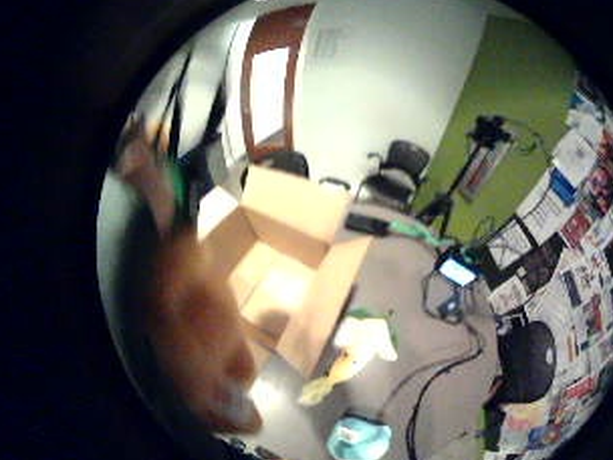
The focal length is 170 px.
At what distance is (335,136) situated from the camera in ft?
4.54

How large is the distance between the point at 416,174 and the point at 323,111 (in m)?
1.00

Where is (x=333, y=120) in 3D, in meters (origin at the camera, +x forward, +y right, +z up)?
(1.274, 0.176, 0.994)

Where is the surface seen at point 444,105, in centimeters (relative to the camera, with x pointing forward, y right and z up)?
(75.0, 101.9, 108.1)

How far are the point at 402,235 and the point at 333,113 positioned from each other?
1.28 meters

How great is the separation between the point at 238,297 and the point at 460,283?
0.65 metres

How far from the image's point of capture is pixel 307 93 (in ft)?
3.82

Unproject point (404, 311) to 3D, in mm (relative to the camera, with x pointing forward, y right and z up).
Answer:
(352, 249, -226)

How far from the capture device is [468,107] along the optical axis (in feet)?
1.80

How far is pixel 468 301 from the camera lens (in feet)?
1.03

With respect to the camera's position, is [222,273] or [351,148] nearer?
[222,273]

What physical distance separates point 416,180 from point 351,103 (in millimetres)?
892

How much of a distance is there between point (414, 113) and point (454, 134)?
0.39 metres

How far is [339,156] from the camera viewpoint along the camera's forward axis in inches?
59.84

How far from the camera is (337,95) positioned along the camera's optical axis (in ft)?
3.59

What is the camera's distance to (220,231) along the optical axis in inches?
13.33

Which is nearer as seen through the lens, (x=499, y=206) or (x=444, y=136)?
(x=499, y=206)

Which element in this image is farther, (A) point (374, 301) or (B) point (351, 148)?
(B) point (351, 148)

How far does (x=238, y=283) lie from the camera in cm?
41.5

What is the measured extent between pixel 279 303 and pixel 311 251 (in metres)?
0.16

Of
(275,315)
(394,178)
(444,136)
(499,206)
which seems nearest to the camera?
(275,315)

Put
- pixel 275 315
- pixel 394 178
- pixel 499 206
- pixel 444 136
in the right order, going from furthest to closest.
pixel 394 178 → pixel 444 136 → pixel 499 206 → pixel 275 315

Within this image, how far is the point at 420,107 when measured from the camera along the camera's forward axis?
87.6 centimetres
